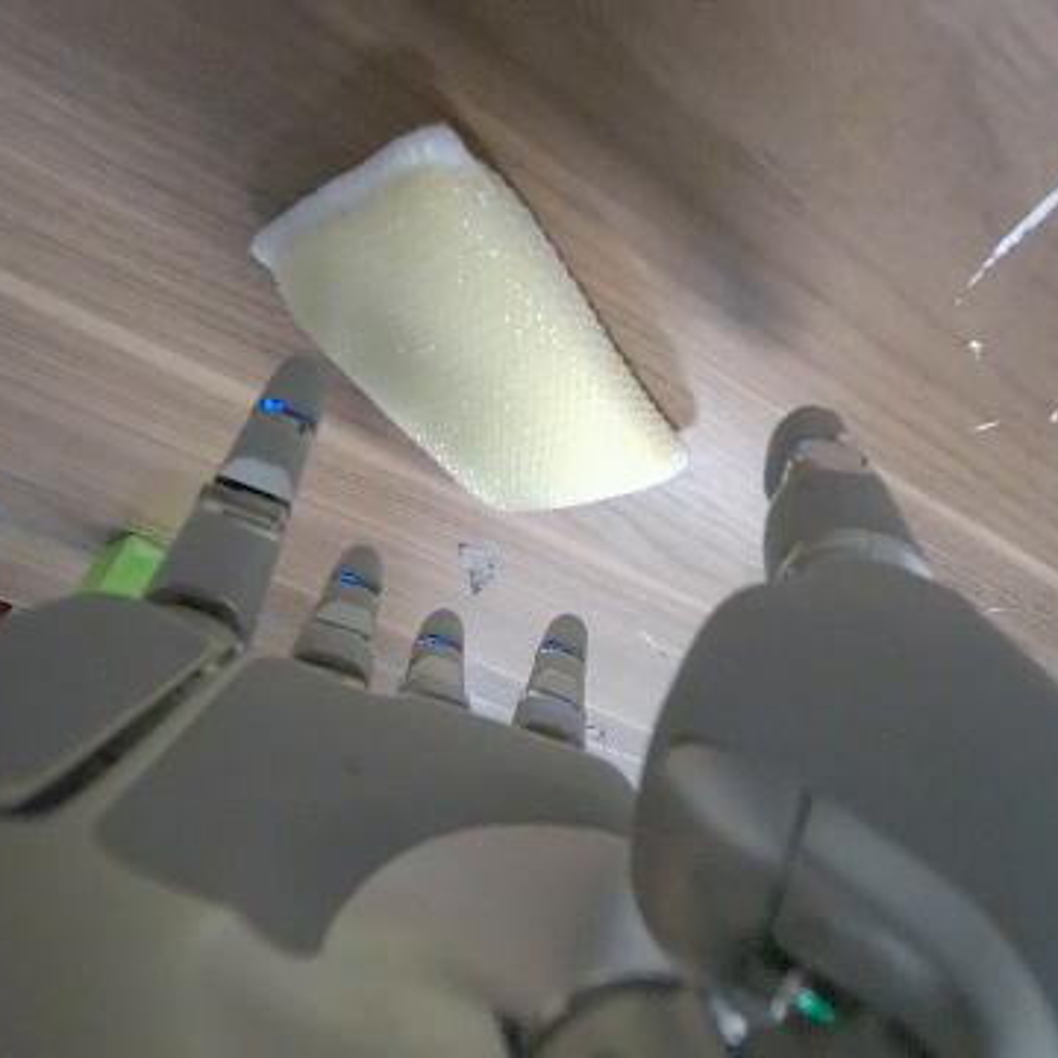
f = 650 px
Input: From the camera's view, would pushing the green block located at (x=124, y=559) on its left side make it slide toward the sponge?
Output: yes
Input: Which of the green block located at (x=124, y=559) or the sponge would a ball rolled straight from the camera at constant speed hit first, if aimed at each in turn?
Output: the sponge
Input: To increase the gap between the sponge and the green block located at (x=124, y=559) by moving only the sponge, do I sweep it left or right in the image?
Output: right
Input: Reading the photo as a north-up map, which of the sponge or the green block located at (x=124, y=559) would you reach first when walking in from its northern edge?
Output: the sponge
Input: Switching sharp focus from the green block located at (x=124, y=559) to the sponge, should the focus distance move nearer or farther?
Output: nearer
